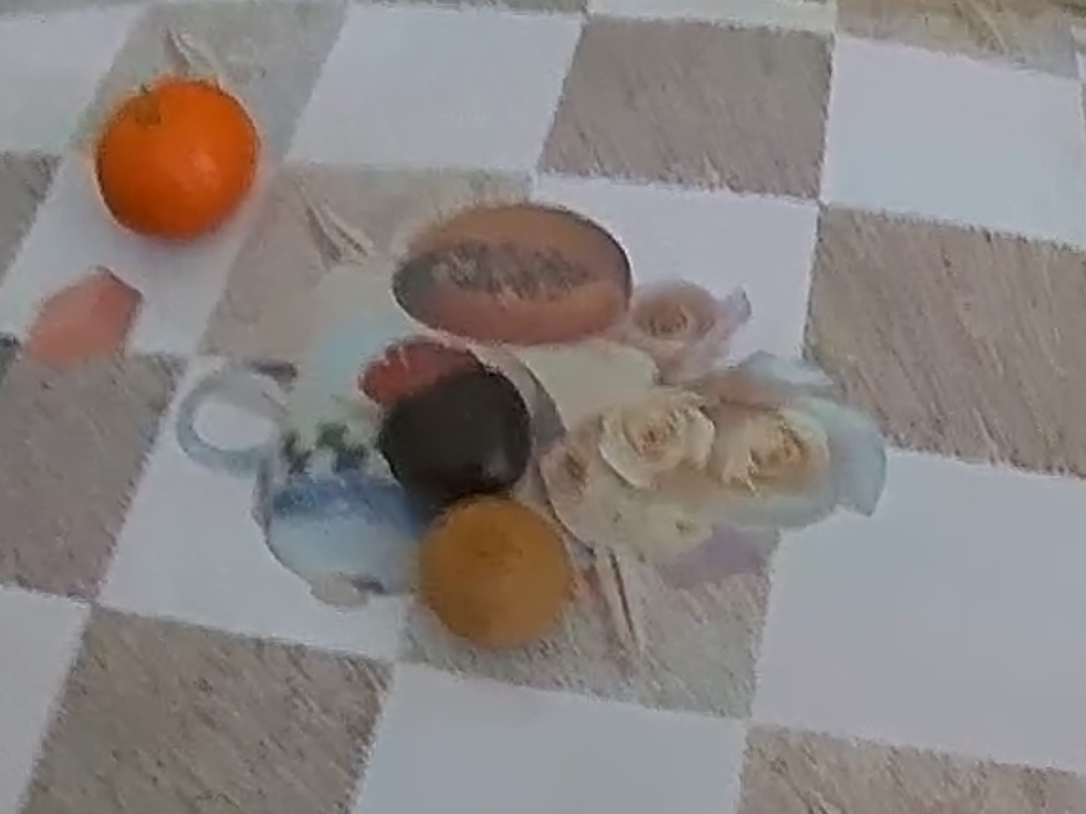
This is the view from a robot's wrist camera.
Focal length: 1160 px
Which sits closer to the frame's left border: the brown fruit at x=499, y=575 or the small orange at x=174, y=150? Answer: The small orange.
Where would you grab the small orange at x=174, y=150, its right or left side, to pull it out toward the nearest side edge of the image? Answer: Left.
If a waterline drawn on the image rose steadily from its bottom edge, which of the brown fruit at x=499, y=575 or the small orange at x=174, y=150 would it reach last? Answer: The small orange.
